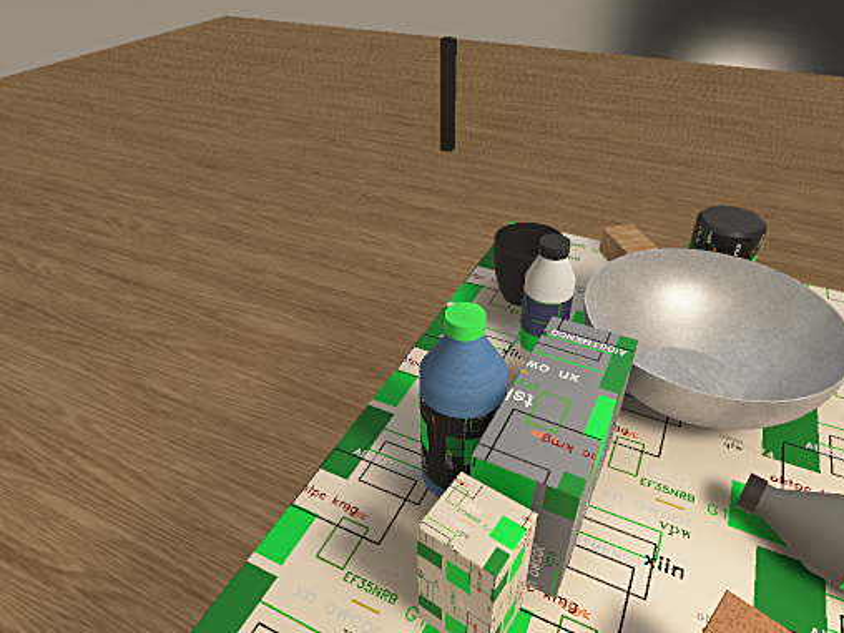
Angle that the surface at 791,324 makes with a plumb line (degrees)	29°
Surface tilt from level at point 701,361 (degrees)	1°
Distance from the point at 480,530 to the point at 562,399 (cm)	12.1 centimetres
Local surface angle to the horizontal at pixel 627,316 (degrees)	43°
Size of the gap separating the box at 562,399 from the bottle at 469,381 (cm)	0.5 centimetres
